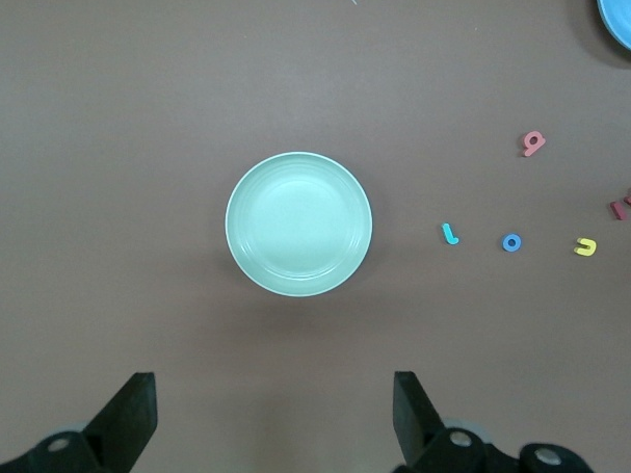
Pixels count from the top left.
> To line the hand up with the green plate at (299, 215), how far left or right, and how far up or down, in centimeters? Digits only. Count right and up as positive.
+1, +4
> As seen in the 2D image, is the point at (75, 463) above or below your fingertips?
below
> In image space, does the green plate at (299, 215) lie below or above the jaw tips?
above
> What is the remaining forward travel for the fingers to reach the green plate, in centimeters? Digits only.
40
